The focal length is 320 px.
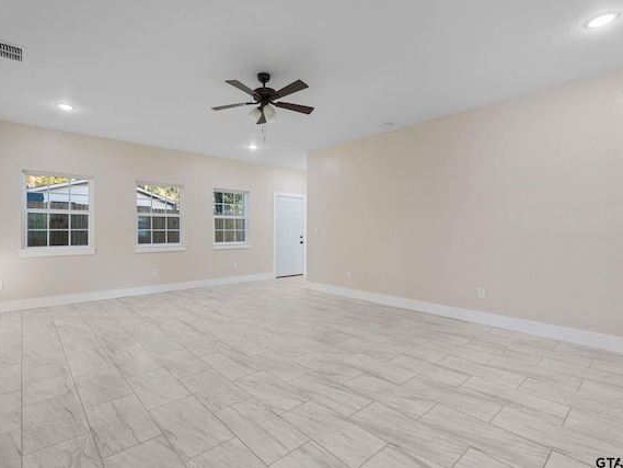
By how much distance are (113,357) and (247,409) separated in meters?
1.60

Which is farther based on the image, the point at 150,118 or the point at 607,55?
the point at 150,118

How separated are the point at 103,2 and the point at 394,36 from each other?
2.15 m

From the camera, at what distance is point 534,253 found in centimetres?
361

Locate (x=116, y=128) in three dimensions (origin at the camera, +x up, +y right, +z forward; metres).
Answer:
(1.60, -2.98, 4.72)

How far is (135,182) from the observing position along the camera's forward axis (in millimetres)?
5518

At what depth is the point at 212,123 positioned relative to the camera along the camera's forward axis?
4.50 metres

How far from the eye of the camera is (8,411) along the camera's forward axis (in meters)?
1.96

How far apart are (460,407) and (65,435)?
2389mm

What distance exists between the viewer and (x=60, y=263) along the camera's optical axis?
4762 mm

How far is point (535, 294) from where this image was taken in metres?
3.60

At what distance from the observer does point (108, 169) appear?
522 cm

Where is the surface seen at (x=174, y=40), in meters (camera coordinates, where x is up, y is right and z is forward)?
(1.60, -1.13, 2.57)

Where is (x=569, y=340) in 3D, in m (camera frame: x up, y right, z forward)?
(-1.10, 2.67, 3.38)

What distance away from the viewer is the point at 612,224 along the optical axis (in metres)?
3.18

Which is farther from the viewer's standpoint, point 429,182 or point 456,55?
point 429,182

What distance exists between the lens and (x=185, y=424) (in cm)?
186

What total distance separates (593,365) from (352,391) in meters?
2.20

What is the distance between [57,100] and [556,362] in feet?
19.3

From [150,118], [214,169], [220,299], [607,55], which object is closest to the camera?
[607,55]

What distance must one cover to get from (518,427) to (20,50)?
468 cm

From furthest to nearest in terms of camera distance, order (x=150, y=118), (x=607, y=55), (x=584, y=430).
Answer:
(x=150, y=118)
(x=607, y=55)
(x=584, y=430)

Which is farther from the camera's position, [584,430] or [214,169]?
[214,169]
